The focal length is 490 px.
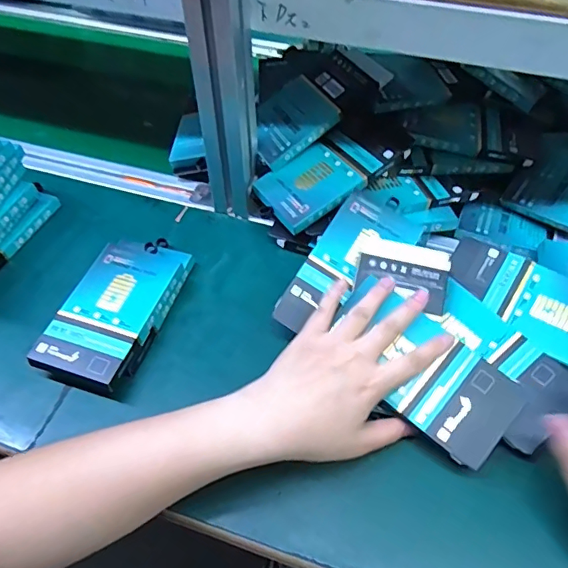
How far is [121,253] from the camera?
468mm

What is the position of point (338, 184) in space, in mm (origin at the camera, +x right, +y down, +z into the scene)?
(53, -97, 481)

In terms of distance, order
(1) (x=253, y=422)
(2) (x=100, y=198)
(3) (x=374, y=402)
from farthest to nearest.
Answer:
1. (2) (x=100, y=198)
2. (3) (x=374, y=402)
3. (1) (x=253, y=422)

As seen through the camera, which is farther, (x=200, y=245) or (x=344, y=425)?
(x=200, y=245)

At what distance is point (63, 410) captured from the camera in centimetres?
39.6

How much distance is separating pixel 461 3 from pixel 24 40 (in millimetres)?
885

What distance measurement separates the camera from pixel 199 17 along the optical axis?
0.381m

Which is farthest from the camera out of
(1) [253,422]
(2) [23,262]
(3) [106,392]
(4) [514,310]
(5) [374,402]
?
(2) [23,262]

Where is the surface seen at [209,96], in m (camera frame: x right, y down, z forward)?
(-0.065, -0.163, 0.432)

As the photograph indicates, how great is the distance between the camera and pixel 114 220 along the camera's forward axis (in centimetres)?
53.4

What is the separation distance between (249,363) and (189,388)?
5.5cm

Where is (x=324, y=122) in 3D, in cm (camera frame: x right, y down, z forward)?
(4.0, -16.2, 49.6)

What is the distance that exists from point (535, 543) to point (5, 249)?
52.9 centimetres

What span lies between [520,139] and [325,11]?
259 millimetres

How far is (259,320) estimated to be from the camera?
0.451m

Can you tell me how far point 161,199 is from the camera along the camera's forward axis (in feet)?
1.808

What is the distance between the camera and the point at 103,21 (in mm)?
936

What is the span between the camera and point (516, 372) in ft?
1.287

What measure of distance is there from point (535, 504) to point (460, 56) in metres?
0.338

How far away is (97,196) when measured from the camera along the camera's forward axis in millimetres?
552

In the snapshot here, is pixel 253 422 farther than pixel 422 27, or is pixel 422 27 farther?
pixel 422 27

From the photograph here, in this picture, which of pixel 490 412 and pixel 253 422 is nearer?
pixel 253 422

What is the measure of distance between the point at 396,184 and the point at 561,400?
25.2 centimetres
